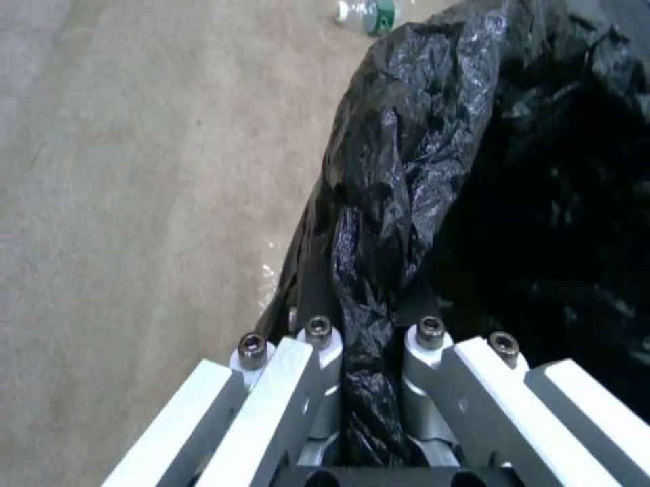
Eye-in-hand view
Operator: Less than 1 meter between the lens and the surface at (171, 93)? Answer yes or no.
Robot: Yes
Operator: Find the depth of the surface at (267, 107). Answer in metres. Number only.
Robot: 0.614
Operator: How much is the distance from the surface at (235, 189) to the surface at (74, 355)? Answer in metres. Number only.
Robot: 0.264
